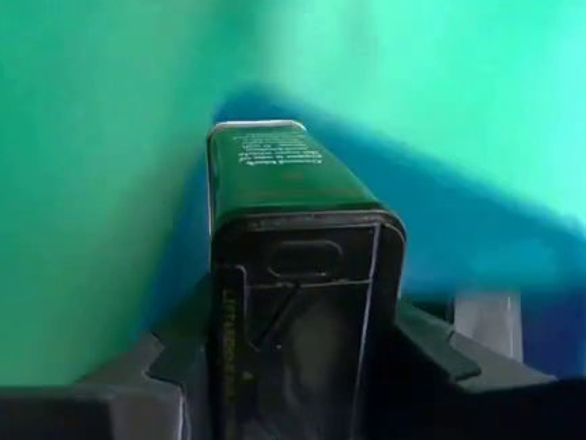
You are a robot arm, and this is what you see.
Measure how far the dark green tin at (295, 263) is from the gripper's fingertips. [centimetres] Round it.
4 cm.
